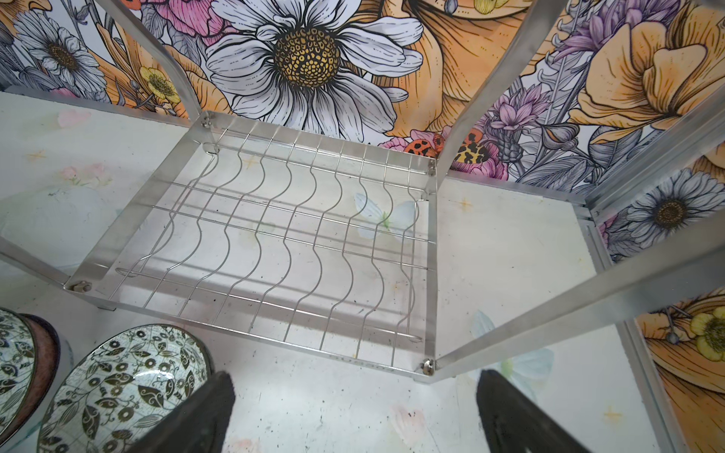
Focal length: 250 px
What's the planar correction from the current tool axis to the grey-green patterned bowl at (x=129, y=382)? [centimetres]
21.6 centimeters left and 13.7 centimeters down

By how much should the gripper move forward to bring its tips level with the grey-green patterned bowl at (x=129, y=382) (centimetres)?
10.1 centimeters

